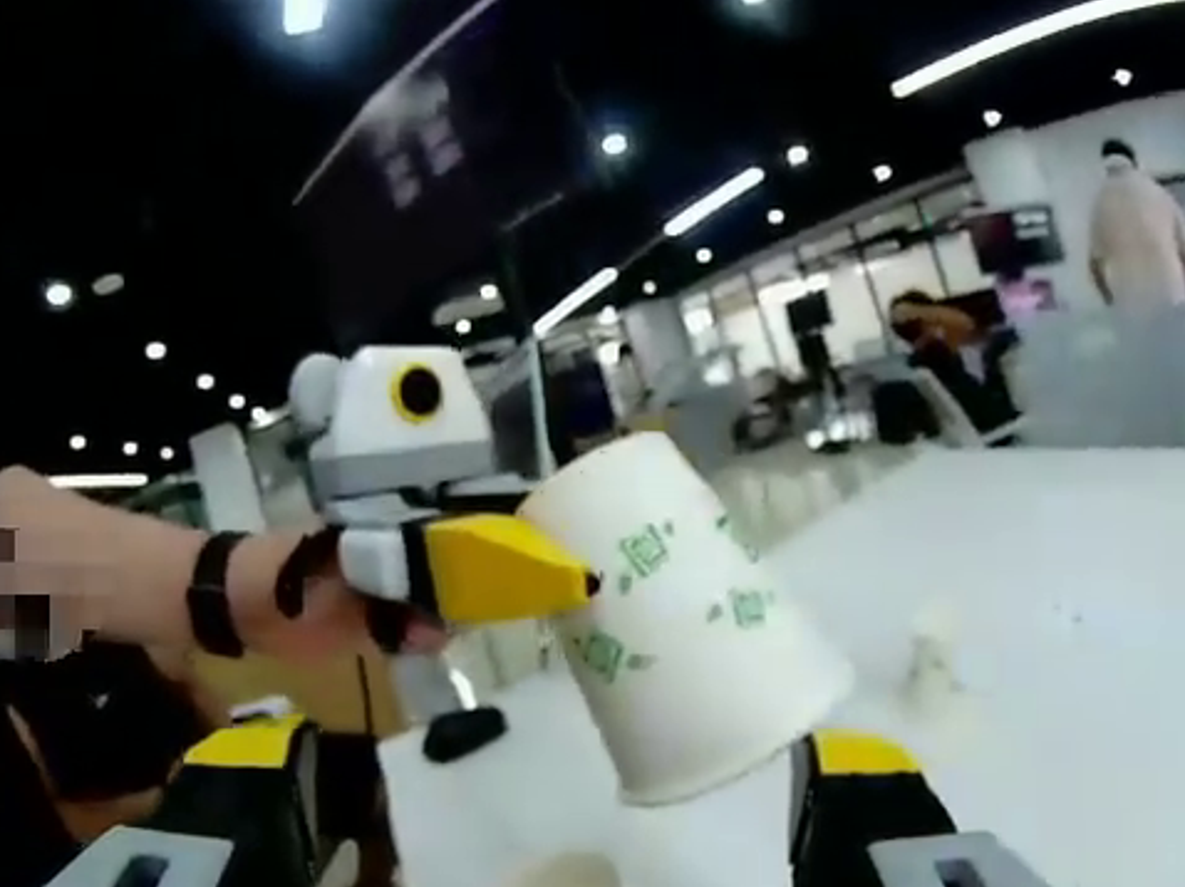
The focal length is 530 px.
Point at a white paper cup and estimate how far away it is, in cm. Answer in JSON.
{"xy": [705, 675], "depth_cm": 11.1}
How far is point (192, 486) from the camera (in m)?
5.387
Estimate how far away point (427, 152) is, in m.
0.580
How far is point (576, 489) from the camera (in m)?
0.127
